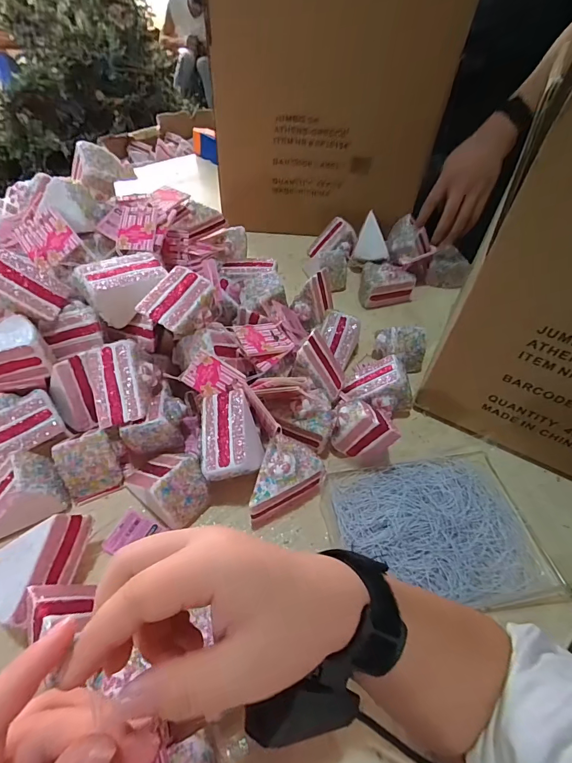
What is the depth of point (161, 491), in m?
0.376
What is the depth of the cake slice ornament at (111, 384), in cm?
42.2
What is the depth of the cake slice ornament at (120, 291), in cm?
45.0
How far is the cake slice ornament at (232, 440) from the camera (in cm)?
42.7
